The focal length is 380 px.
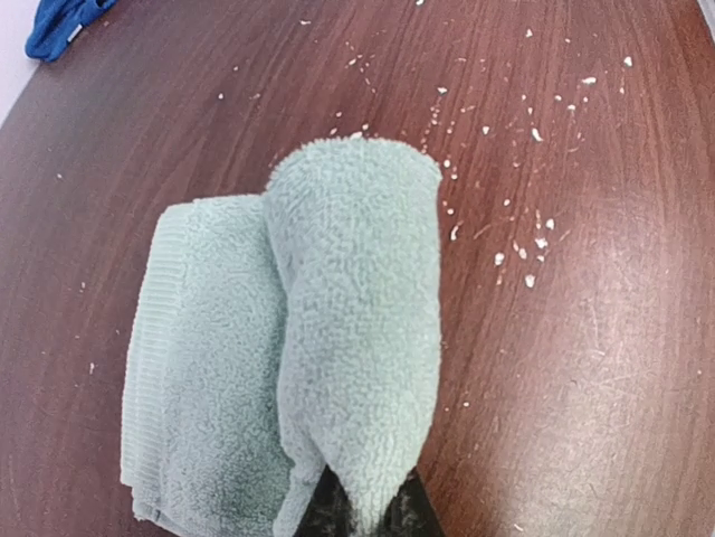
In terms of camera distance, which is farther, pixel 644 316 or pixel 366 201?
pixel 644 316

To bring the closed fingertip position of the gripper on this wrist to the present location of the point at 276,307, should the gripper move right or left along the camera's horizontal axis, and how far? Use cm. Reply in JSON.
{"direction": "left", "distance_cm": 3.0}

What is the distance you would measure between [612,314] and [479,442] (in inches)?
2.49

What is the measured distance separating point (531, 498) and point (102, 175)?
0.901 feet

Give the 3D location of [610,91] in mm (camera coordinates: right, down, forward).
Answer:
(111, -86, 133)

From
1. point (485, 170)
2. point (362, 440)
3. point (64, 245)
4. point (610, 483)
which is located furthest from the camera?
point (64, 245)

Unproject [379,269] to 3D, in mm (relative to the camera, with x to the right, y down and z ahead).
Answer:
(3, -2, 81)

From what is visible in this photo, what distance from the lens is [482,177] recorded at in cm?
13.5

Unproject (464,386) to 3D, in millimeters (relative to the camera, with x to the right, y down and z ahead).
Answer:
(32, 35, 117)

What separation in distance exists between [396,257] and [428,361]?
0.080ft

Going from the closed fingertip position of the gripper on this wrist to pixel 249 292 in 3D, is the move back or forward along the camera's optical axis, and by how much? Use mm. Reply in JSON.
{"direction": "forward", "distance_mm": 28}

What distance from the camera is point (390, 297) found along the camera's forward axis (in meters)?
0.081

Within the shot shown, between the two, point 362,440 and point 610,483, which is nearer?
point 362,440

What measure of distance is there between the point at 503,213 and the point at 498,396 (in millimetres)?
65

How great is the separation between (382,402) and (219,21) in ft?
0.885

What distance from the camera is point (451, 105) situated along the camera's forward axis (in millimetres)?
146

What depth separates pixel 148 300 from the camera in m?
0.133

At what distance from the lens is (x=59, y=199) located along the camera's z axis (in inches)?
7.81

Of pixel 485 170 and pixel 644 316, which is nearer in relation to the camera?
pixel 644 316

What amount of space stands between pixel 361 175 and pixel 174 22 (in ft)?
0.912

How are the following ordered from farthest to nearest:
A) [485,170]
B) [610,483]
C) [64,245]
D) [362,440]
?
[64,245]
[485,170]
[610,483]
[362,440]

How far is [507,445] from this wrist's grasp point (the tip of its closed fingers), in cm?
4.7

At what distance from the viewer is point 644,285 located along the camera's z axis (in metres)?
0.110

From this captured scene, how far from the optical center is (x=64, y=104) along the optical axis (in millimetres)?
243

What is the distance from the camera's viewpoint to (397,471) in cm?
7.3

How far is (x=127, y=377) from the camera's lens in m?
0.128

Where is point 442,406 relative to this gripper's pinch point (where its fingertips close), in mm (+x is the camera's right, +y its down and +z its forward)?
(24, -11, 23)
